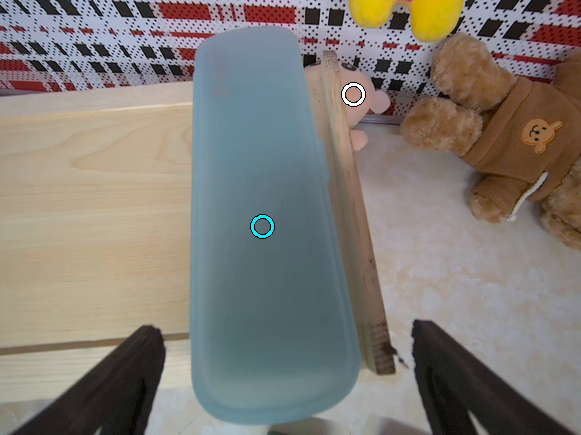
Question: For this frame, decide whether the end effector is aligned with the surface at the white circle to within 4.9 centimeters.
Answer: no

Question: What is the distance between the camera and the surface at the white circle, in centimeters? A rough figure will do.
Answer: about 37 centimeters

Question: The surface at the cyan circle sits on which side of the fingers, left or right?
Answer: left

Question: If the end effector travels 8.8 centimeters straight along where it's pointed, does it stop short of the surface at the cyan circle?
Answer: no

